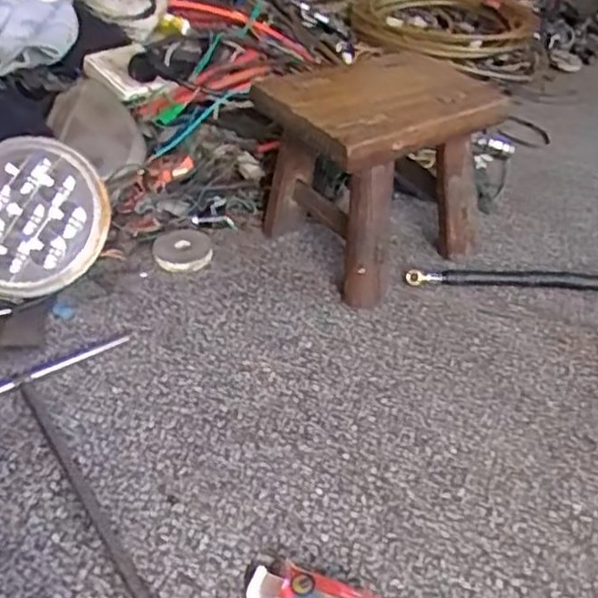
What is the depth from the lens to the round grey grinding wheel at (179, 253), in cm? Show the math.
Edge pixels: (152, 250), (213, 250)
Physical size across the view ≈ 6.9 cm
Size in pixels = 213 − 152 = 61 px
Focal length ≈ 690 px
Depth = focal length × physical size / size in pixels = 690 × 6.9 / 61 = 78.0 cm
